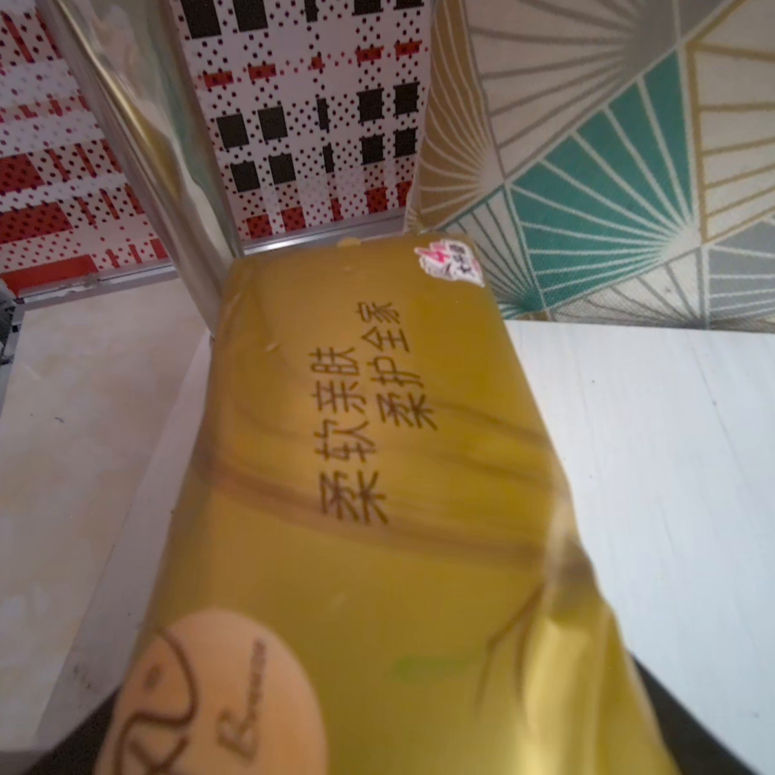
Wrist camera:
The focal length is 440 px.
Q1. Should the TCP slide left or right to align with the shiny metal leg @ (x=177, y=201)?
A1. Left

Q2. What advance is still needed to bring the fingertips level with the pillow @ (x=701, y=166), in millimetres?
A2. 100 mm

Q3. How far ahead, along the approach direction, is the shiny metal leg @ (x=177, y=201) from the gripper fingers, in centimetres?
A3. 9.5 cm

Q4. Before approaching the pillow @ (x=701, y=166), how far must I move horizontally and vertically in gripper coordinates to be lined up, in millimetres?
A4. Right by 106 mm / up by 83 mm

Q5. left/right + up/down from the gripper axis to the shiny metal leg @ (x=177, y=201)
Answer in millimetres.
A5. Left by 71 mm / up by 73 mm

